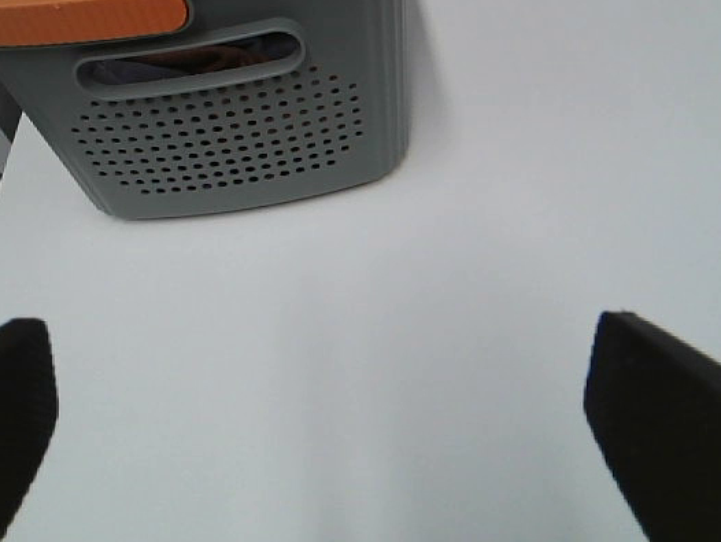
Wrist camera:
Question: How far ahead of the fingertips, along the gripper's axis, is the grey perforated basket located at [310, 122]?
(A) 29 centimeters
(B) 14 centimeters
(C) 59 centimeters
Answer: (A) 29 centimeters

